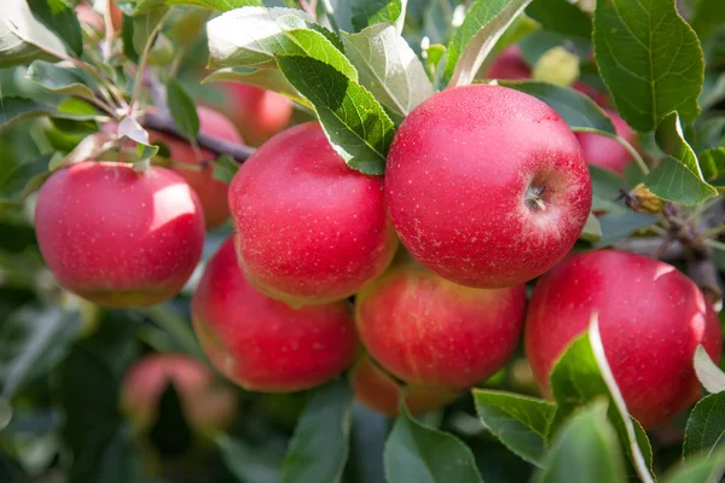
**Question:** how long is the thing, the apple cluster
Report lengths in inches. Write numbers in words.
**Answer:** Eleven inches.

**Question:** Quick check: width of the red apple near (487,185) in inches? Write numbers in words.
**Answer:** Three inches.

